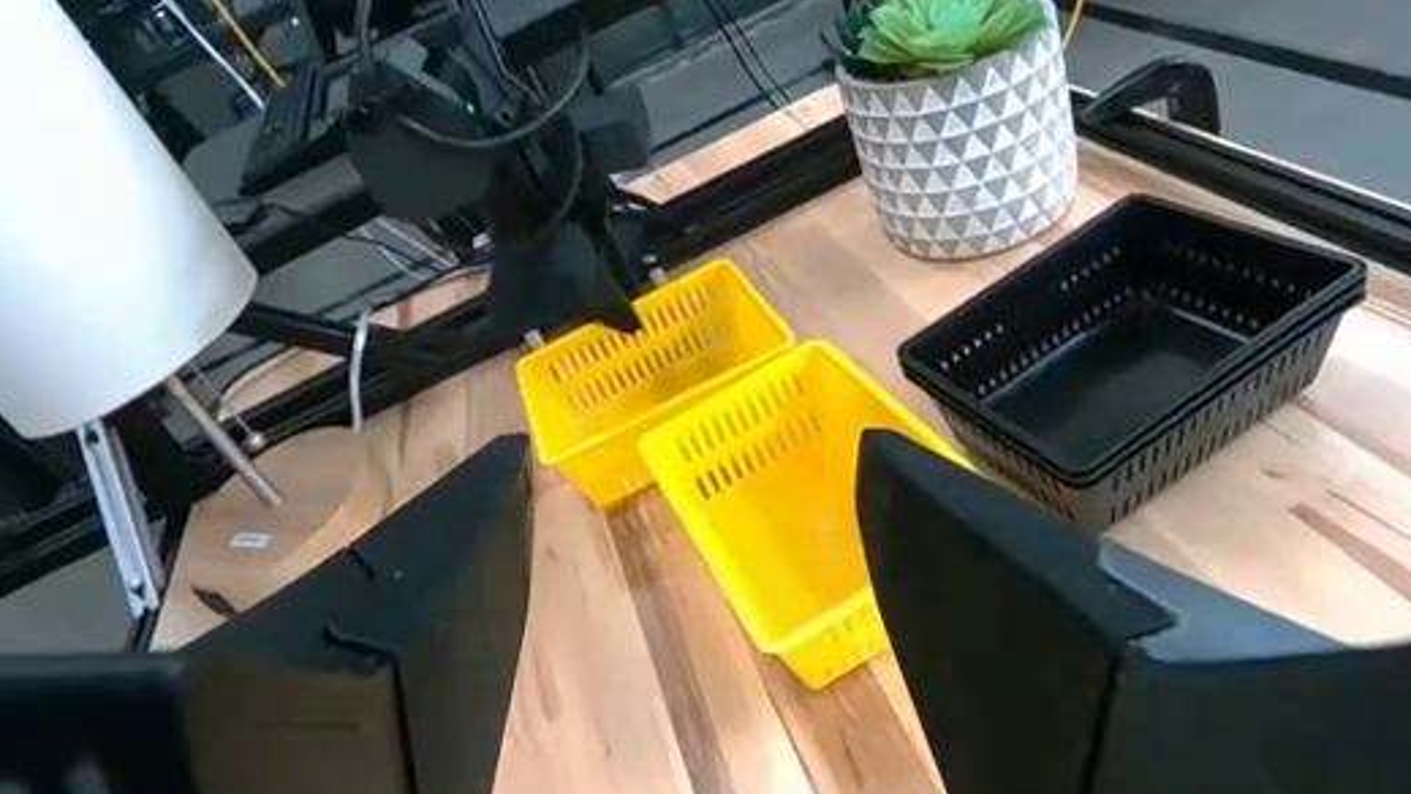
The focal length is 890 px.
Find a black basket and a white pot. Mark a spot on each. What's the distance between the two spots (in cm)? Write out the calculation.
Black basket: pixel (1107, 365), depth ≈ 44.2 cm
White pot: pixel (963, 137), depth ≈ 51.6 cm
Difference in the image plane ≈ 13.7 cm
Depth difference = 51.6 - 44.2 = 7.4 cm
Distance = sqrt(difference in the image plane^2 + depth difference^2) = sqrt(13.7^2 + 7.4^2) = 15.6 cm
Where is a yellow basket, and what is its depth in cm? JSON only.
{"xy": [607, 382], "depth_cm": 57.6}
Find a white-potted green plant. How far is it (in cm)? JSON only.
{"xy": [944, 44], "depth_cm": 49.6}
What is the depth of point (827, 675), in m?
0.364
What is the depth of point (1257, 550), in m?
0.348
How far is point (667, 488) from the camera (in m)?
0.433
